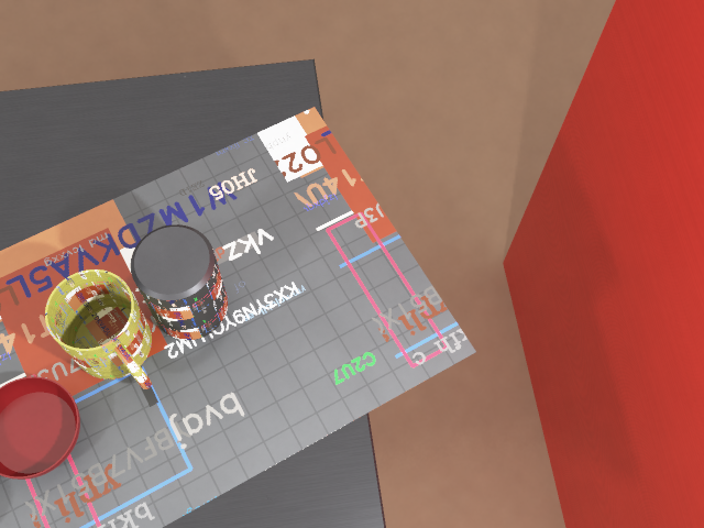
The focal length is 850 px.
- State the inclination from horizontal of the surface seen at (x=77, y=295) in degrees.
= 90
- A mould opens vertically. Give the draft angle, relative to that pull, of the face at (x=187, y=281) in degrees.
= 90
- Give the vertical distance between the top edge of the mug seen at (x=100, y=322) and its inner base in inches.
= 3.2
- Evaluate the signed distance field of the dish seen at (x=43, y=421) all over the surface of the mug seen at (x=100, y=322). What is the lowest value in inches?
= 0.9
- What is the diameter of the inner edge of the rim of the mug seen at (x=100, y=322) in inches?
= 2.9
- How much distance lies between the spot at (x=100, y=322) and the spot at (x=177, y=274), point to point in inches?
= 5.5
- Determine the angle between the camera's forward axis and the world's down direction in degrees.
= 25
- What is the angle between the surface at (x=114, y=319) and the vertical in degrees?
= 90
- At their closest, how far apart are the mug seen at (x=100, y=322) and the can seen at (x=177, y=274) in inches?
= 0.3
